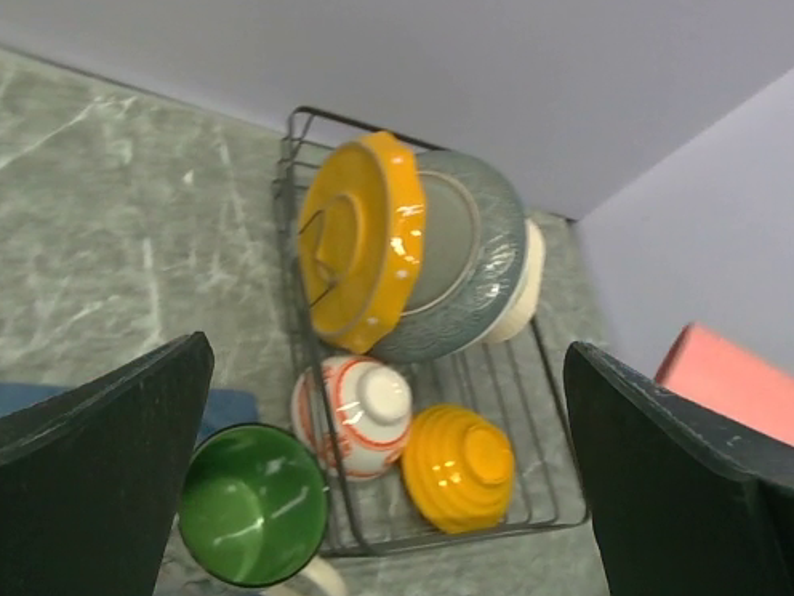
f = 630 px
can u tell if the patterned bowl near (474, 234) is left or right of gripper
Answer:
Right
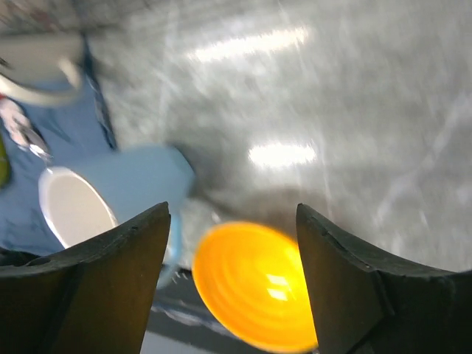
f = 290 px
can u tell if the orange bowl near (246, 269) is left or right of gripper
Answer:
Right
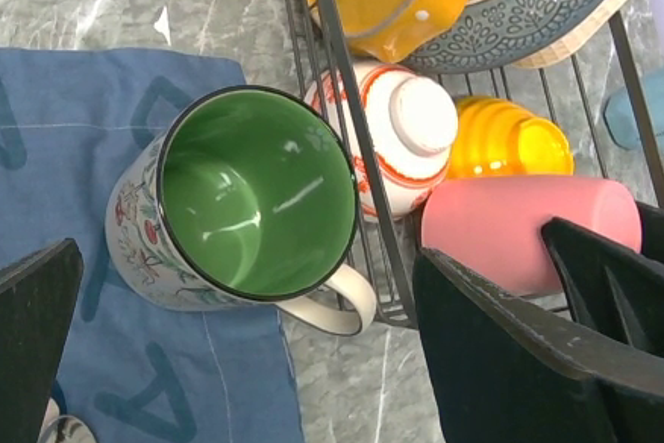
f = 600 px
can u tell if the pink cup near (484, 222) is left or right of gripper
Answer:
Right
